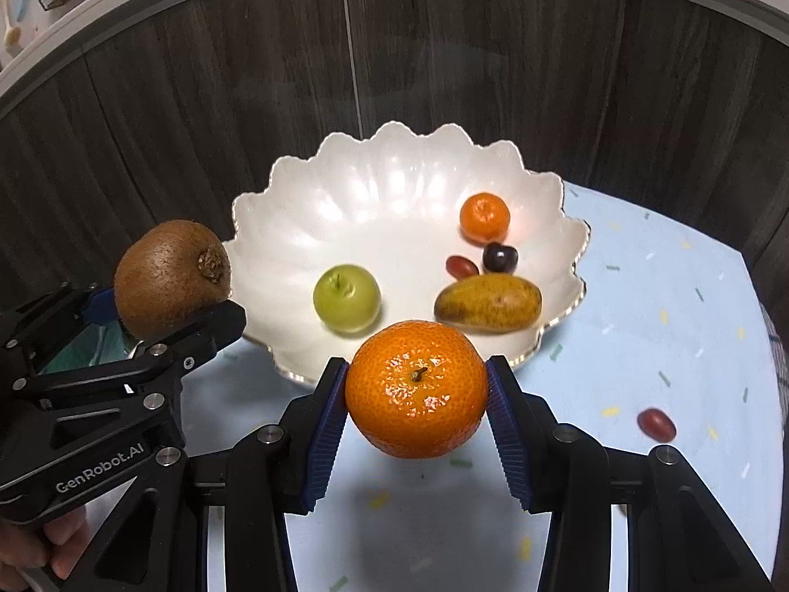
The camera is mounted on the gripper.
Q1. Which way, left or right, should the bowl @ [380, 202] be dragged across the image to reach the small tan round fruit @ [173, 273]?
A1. left

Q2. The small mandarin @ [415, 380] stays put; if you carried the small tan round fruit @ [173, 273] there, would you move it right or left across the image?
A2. right

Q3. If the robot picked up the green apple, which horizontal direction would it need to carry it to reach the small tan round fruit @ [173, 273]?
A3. left

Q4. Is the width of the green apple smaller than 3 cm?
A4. no

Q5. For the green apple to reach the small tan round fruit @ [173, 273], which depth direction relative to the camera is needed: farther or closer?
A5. closer

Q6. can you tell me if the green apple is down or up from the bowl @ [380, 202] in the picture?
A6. down

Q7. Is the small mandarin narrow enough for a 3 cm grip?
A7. no

